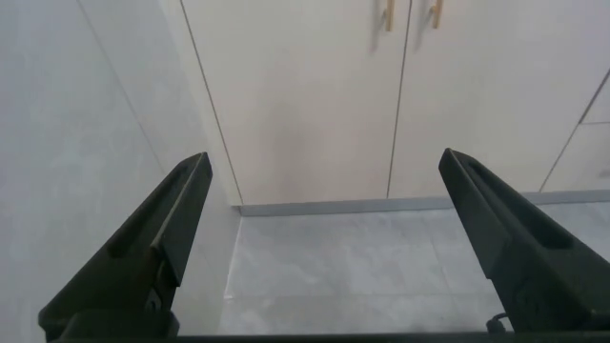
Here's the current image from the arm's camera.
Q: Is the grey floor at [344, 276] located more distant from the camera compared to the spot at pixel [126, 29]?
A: yes
